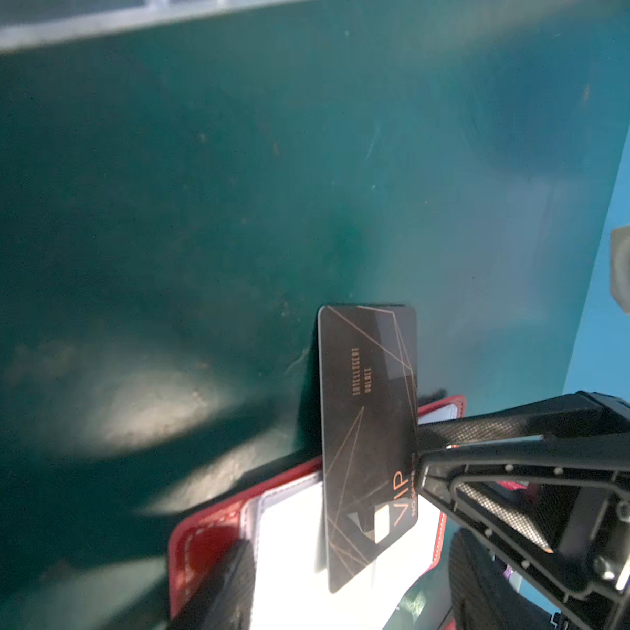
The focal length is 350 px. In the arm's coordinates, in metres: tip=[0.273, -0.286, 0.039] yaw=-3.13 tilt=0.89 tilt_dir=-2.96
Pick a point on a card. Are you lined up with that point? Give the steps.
Card: pixel (364, 335)
Going straight down, the gripper lands at: (295, 491)
Error right in the image ≈ 0.029 m
Error up in the image ≈ 0.040 m
Image right, in the arm's axes = (cos(yaw), sin(yaw)) = (cos(-3.13), sin(-3.13)) = (-1.000, -0.012)
Image up, in the arm's axes = (-sin(yaw), cos(yaw)) = (0.012, -1.000)
Move = error right * image right + error up * image up = 0.029 * (-1.000, -0.012) + 0.040 * (0.012, -1.000) = (-0.029, -0.040) m
Goal = tip + move = (0.273, -0.286) + (-0.029, -0.040) = (0.244, -0.326) m
Length of the move = sqrt((-0.029)^2 + (-0.040)^2) = 0.049 m
Lined up (within 0.02 m)? 0.049 >= 0.02, so no
